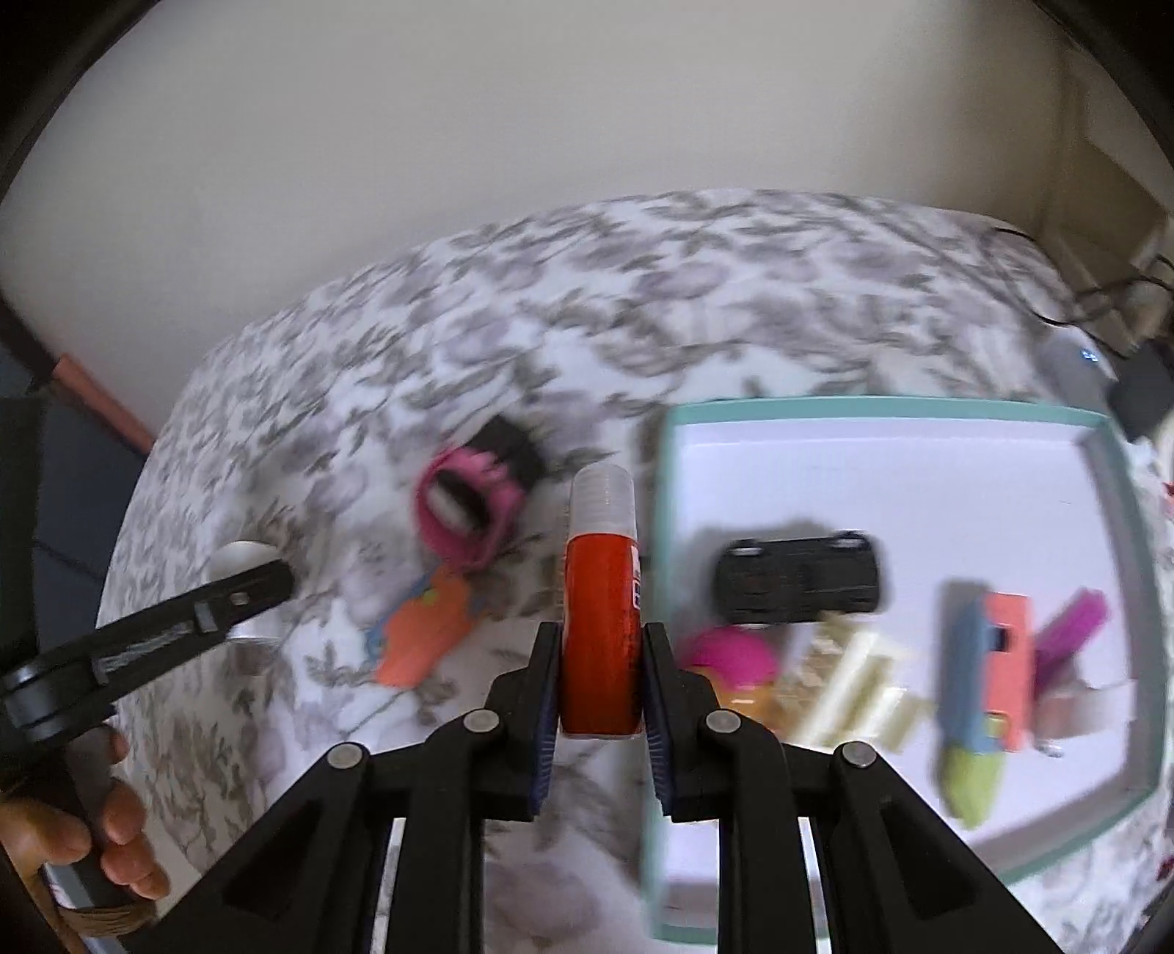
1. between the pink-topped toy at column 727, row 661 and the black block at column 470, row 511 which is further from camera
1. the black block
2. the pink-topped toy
1
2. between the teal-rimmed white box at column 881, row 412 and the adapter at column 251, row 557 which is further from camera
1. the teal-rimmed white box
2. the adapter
1
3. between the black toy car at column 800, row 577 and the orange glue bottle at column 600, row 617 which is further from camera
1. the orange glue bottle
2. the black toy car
2
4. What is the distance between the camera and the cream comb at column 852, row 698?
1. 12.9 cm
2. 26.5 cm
1
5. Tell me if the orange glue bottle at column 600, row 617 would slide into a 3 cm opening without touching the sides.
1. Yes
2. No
1
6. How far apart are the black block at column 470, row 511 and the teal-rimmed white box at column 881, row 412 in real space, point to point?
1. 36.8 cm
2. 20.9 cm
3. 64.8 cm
2
